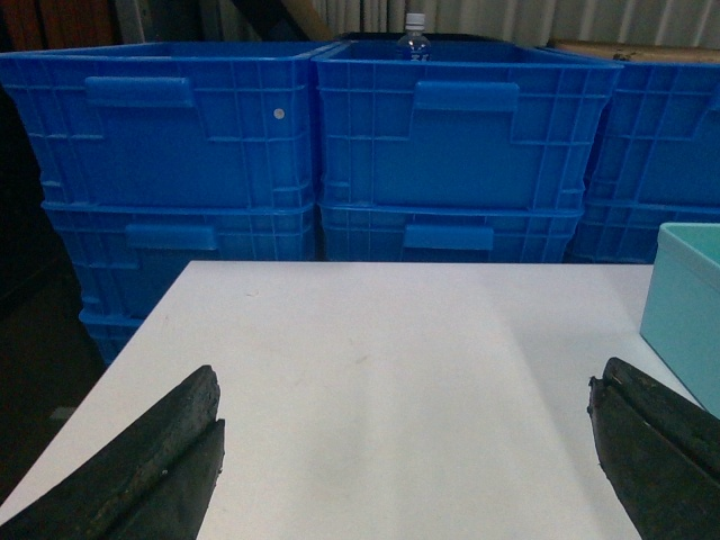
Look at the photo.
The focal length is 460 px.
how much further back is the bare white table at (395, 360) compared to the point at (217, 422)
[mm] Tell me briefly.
About 285 mm.
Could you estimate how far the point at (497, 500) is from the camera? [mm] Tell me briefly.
It's 272 mm away.
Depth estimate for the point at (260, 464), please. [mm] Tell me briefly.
I'd estimate 292 mm.
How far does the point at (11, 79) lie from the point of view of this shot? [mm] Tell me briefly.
About 445 mm from the camera.
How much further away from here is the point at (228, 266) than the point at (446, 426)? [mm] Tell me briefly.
Close to 199 mm.
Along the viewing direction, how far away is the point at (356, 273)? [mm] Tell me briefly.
It's 510 mm away.
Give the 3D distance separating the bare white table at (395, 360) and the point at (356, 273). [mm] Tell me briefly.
Straight line: 150 mm.
